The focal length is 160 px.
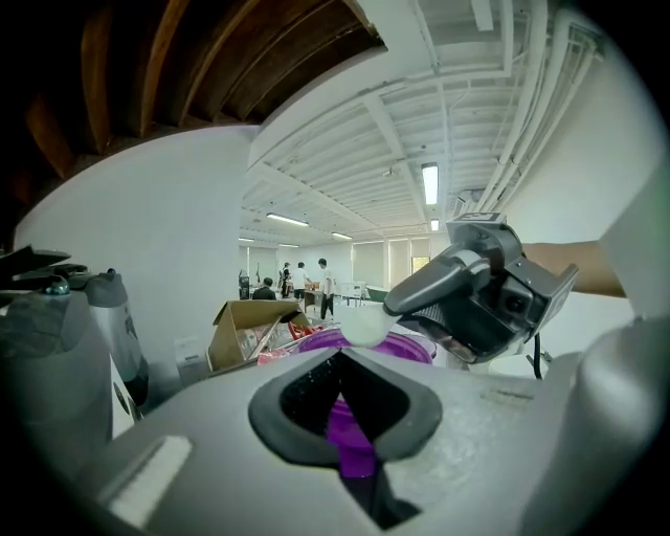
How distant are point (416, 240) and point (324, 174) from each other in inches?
120.84

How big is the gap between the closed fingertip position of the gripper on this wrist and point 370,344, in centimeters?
2.8

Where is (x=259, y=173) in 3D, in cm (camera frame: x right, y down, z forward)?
(-111.4, -140.1, 195.2)

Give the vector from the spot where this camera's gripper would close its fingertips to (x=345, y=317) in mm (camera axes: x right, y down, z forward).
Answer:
(2, -6, 41)

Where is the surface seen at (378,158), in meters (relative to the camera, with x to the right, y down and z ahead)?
(0.555, -1.465, 1.795)

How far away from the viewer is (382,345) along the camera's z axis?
228 mm

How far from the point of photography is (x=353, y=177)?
2281 mm

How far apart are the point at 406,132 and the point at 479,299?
2.001m

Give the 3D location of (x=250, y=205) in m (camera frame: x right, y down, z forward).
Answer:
(-1.930, -1.455, 3.187)

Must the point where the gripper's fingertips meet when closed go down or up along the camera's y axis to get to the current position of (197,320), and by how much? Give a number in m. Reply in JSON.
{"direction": "down", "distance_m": 0.303}

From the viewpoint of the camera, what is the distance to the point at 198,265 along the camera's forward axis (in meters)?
0.896

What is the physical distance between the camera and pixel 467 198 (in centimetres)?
221.4

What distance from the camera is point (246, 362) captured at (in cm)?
36.5

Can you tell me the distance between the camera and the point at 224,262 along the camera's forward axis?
107.8cm

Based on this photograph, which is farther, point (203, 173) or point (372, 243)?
point (372, 243)

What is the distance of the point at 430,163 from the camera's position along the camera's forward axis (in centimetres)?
138.8

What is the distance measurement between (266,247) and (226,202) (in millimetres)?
3765

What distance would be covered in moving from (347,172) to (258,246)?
11.670 ft

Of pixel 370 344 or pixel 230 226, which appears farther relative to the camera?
pixel 230 226

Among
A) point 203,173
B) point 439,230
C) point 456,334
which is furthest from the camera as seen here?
point 439,230

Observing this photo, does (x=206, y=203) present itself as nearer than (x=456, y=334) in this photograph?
No

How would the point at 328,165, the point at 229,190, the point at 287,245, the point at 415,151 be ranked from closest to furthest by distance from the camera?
1. the point at 229,190
2. the point at 415,151
3. the point at 328,165
4. the point at 287,245

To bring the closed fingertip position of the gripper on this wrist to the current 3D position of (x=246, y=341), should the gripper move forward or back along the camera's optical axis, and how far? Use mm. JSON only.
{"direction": "forward", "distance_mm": 628}

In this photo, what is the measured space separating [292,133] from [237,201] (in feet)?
2.639

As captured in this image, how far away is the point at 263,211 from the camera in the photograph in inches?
138.75

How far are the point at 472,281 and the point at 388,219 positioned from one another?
4.396m

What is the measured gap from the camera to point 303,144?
1575mm
